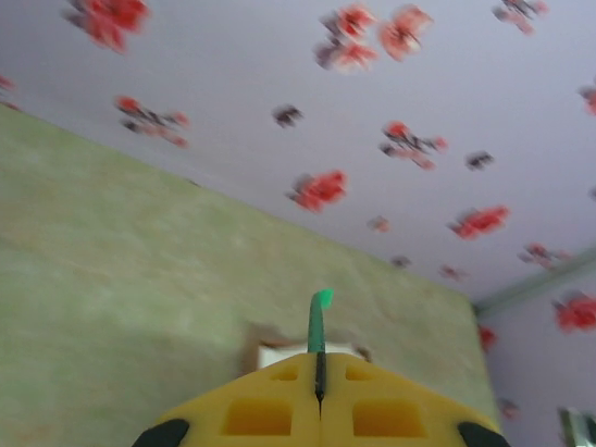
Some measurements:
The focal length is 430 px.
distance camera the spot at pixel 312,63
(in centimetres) Looks like 57.8 centimetres.
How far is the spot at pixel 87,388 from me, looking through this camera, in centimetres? It's about 51.9 centimetres away.
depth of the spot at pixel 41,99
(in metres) The spot at pixel 41,99 sits about 0.638 metres away.
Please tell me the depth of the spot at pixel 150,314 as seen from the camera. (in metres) I'd estimate 0.606 metres.
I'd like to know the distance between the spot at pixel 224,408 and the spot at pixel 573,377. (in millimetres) That's roughly 1034 millimetres.
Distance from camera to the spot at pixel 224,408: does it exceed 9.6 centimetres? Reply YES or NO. NO
